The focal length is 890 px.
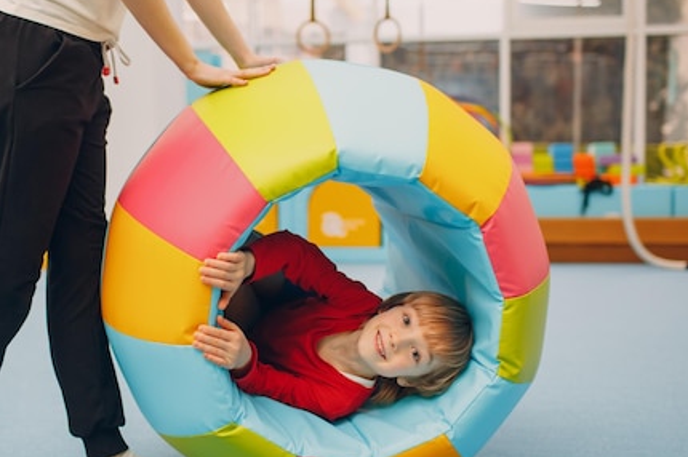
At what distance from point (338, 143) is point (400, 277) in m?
0.96

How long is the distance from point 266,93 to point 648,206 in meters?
5.07

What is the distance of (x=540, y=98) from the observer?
776cm

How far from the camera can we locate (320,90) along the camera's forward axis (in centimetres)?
166

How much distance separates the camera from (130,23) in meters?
3.68

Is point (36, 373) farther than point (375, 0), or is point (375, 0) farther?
point (375, 0)

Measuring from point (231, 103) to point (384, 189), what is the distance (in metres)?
0.49

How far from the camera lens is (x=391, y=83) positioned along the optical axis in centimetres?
174

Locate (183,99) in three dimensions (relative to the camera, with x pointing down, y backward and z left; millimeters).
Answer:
(-630, -4296, 786)

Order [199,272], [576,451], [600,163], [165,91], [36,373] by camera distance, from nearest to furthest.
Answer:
1. [199,272]
2. [576,451]
3. [36,373]
4. [165,91]
5. [600,163]

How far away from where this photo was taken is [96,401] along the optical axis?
170 cm

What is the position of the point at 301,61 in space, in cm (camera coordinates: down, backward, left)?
(-34, -180, 9)

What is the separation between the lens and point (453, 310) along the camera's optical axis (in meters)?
1.84

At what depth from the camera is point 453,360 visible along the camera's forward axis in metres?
1.80

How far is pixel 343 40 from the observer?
7.99 m

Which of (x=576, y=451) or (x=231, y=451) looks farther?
(x=576, y=451)

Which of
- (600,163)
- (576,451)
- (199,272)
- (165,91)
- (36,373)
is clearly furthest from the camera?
(600,163)

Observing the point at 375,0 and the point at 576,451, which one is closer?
the point at 576,451

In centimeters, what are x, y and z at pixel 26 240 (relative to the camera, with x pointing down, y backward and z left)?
(2, -160, 58)

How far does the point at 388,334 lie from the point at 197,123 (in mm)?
566

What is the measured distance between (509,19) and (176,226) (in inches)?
256

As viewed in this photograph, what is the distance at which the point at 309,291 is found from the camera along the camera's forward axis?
6.84 ft

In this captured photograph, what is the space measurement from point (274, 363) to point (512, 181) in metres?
0.67
